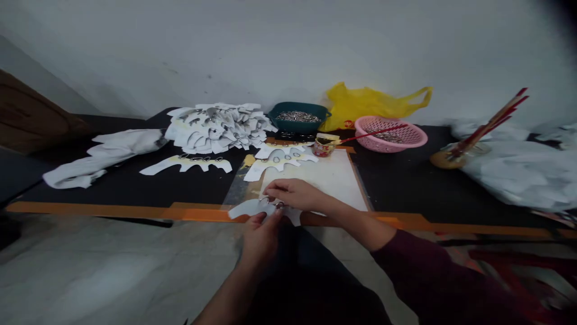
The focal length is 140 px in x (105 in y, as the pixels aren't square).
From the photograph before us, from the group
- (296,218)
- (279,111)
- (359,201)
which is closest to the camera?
(296,218)

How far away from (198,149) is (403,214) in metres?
0.60

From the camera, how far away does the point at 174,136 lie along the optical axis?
426 millimetres

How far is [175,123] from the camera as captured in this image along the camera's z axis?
0.43m

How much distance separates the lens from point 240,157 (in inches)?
17.11

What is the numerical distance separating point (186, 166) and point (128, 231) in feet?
3.10

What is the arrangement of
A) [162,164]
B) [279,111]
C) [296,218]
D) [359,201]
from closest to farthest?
1. [296,218]
2. [359,201]
3. [162,164]
4. [279,111]

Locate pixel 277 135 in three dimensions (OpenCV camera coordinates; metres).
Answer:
(-0.049, -0.136, 0.553)

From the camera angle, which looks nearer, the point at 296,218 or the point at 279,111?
the point at 296,218

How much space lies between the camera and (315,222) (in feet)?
0.98

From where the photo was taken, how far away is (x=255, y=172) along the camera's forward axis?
1.292ft

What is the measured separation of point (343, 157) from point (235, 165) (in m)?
0.35

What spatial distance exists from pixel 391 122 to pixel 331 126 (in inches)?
9.60

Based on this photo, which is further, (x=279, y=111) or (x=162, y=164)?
(x=279, y=111)

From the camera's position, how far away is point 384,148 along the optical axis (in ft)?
1.53

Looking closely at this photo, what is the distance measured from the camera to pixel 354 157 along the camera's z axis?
0.48 metres

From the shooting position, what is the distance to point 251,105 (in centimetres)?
53.8

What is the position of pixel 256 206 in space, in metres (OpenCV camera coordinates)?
(-0.064, 0.111, 0.264)

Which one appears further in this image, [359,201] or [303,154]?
[303,154]

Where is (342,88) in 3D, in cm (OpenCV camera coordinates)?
(19.0, -35.2, 51.3)

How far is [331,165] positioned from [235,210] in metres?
0.31

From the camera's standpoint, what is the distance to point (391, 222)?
31.8 cm

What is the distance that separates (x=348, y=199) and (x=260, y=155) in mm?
299
